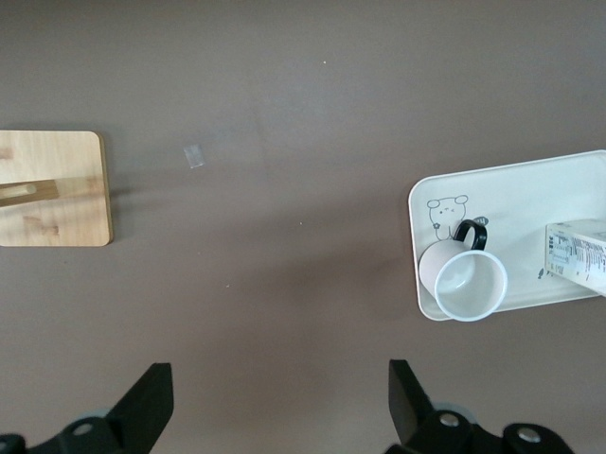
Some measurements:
Is the black handle @ (x=480, y=238) left or right of the gripper, and by how much? Answer: right 0.231 m
Which one, up or down in the camera frame, makes the tool point straight at the black handle @ (x=480, y=238)? Answer: up
How far ahead of your fingertips is the black handle @ (x=480, y=238), counting only the way the gripper faces? Answer: 0.303 m
